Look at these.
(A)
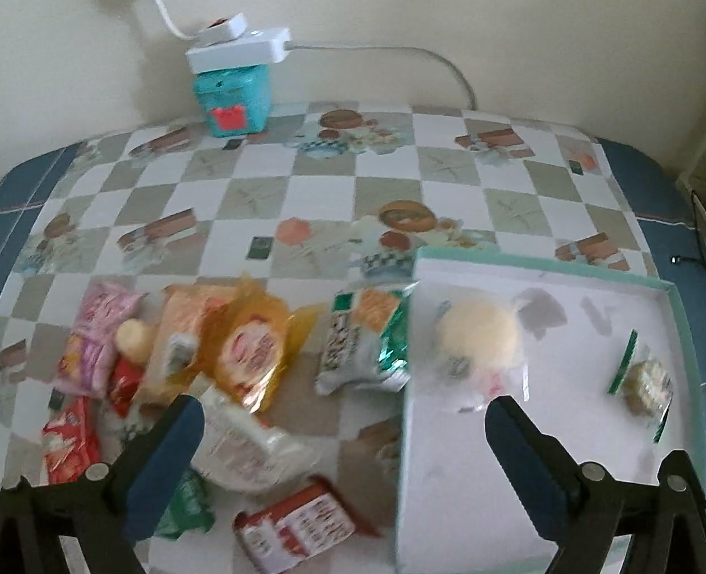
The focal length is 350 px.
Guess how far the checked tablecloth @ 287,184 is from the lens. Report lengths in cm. ~33.6 centimeters
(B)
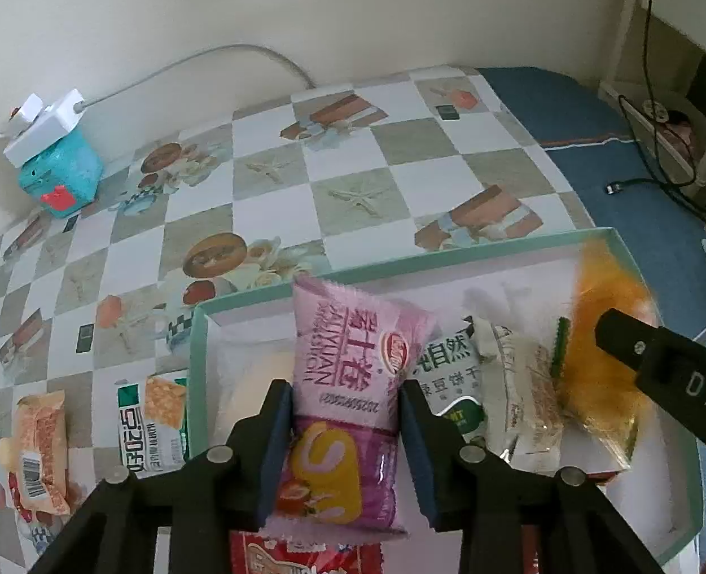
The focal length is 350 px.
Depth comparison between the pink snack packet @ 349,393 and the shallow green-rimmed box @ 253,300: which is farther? the shallow green-rimmed box
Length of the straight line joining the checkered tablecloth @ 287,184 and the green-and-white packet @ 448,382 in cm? ~20.2 centimeters
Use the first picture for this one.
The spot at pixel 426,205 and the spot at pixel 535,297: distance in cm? ~13.2 centimeters
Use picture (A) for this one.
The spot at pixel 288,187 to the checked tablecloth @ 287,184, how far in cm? ~0.3 centimeters
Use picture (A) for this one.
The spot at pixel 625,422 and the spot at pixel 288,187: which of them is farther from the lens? the spot at pixel 288,187
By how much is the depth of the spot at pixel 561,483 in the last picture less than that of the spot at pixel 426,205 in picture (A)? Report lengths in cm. 26.0 centimeters
